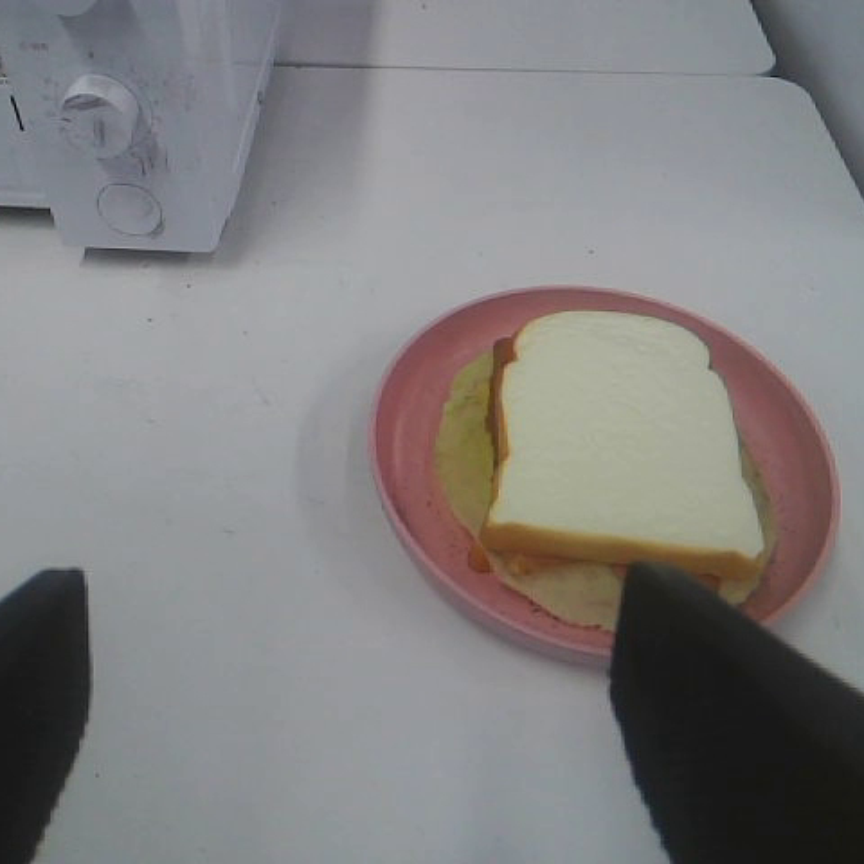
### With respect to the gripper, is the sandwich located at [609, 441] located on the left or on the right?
right

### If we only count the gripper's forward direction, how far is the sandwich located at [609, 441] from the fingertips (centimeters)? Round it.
26 centimeters

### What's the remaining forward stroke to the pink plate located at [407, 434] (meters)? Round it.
0.31 meters

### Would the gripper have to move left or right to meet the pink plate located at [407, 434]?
right

